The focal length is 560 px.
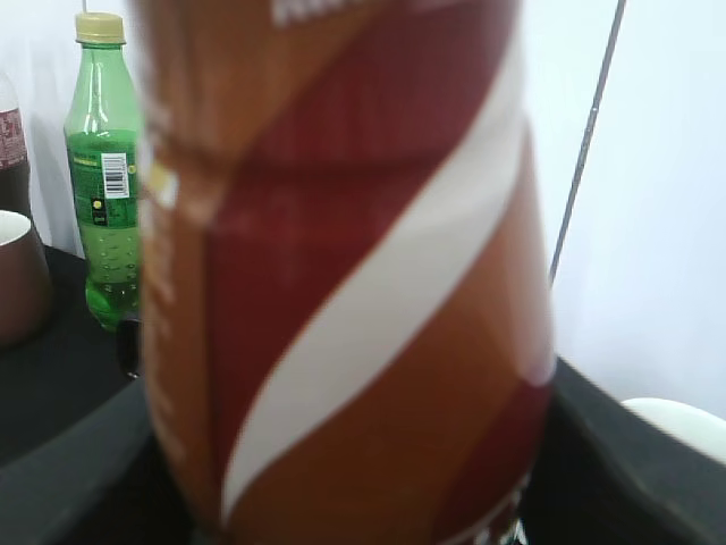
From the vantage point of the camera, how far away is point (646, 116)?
42.7 centimetres

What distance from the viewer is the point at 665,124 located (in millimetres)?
425

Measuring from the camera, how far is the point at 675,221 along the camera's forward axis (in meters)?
0.449

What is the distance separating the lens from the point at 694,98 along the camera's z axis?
1.348ft

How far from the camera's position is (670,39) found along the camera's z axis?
401 mm

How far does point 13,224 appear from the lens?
50.6cm

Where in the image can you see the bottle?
(340, 273)

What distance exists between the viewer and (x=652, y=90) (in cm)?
41.8

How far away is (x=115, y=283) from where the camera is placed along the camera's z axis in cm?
51.1
